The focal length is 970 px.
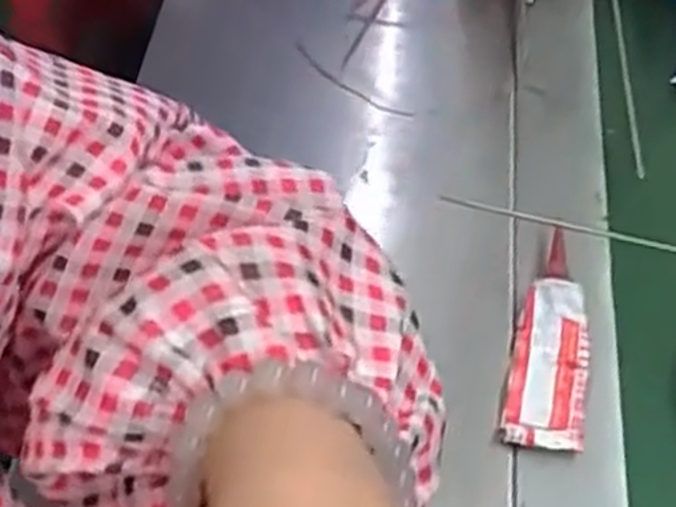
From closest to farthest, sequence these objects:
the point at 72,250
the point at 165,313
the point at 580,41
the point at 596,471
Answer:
1. the point at 165,313
2. the point at 72,250
3. the point at 596,471
4. the point at 580,41

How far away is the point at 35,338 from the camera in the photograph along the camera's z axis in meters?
0.282

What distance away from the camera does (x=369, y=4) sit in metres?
0.581

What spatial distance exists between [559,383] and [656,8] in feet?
0.910

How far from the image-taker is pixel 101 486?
0.266 meters

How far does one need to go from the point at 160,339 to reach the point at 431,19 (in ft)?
1.352

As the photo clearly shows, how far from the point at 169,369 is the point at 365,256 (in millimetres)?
62

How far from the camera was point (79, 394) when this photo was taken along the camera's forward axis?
0.748 feet

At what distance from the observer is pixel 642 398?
0.492m

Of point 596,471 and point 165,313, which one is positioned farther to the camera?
point 596,471

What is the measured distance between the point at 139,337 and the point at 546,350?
267mm

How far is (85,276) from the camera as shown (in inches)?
10.61

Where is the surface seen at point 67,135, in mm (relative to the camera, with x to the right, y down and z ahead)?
(-74, -33, 272)

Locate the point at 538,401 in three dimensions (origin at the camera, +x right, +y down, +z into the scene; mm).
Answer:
(90, 66, 432)

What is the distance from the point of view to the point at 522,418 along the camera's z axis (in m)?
0.430

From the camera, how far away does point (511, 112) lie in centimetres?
54.9

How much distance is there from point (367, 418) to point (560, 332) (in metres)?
0.251

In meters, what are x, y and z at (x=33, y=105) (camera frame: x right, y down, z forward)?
(-0.081, -0.040, 0.266)

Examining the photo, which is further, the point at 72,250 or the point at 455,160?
the point at 455,160

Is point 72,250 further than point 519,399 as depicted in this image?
No

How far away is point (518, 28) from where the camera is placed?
1.906 feet

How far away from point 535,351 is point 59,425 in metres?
0.265

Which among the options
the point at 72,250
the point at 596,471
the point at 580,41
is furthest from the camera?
the point at 580,41
